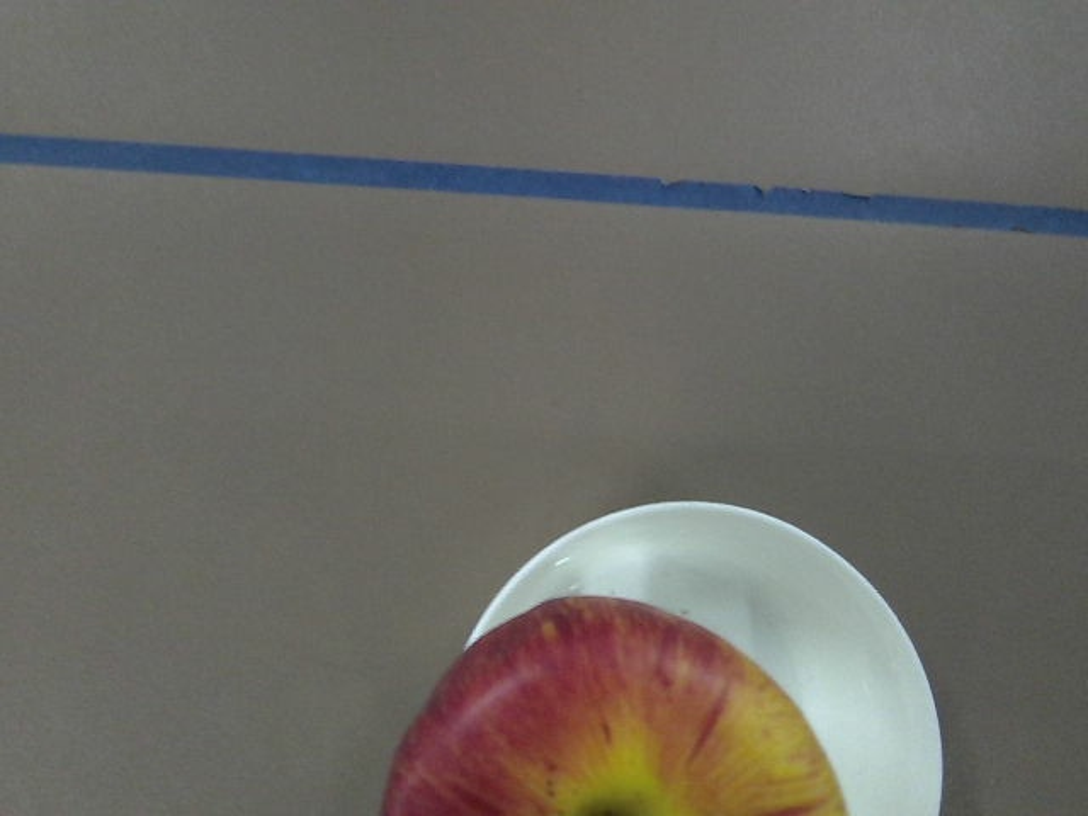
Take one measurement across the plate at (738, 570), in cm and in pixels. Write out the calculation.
True span ≈ 10.9 cm
Edges: (547, 546), (936, 721)
Apparent span = sqrt((936 - 547)^2 + (721 - 546)^2) = 427 px
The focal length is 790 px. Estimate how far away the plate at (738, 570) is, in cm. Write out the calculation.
Depth = focal length * true span / apparent span = 790 * 10.9 / 427 = 20.2 cm
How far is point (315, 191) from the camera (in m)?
0.251
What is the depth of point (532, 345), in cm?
24.8
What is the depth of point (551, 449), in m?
0.244
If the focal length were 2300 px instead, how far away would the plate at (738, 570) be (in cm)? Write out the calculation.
Depth = focal length * true span / apparent span = 2300 * 10.9 / 427 = 58.7 cm
